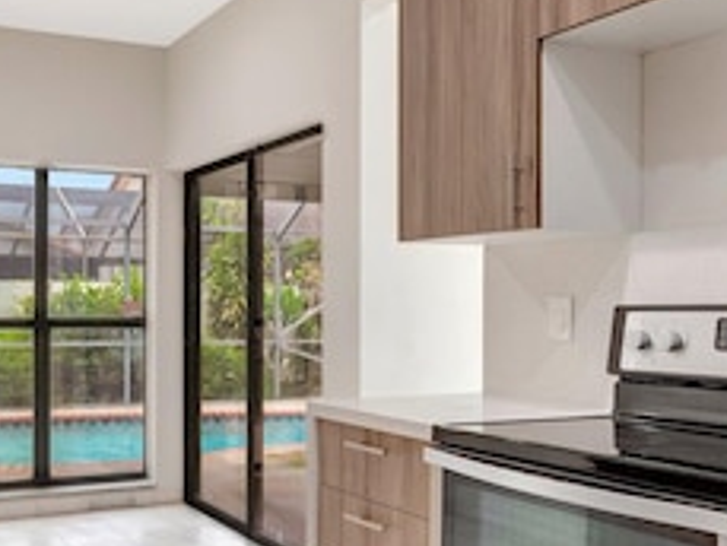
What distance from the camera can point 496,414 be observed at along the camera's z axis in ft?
8.38

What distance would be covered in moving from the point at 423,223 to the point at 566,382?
0.60 meters

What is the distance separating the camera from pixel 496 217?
8.55 ft

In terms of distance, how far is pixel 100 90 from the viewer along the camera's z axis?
5453 mm

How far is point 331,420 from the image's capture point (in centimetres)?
269

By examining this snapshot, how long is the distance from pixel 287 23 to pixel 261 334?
1.55m

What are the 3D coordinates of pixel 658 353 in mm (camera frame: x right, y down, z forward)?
(693, 203, 2463)

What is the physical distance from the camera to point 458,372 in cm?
412

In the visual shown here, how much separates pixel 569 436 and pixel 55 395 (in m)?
3.94

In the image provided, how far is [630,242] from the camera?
2.70 metres

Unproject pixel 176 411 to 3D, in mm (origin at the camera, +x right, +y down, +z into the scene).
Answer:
(-1124, 819, 5527)

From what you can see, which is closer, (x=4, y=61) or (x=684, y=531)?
(x=684, y=531)

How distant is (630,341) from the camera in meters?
2.54

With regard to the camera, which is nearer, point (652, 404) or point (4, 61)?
point (652, 404)

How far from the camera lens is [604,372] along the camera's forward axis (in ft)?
8.93

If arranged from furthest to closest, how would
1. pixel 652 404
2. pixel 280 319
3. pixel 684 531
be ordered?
pixel 280 319, pixel 652 404, pixel 684 531

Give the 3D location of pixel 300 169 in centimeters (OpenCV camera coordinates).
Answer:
(-33, -49, 462)

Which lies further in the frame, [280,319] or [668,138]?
[280,319]

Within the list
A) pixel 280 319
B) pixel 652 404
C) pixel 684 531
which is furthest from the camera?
pixel 280 319

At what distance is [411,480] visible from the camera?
238 centimetres

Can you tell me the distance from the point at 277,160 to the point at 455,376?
1.44 metres

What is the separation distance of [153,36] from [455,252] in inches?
94.2

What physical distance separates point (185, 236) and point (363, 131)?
6.84ft
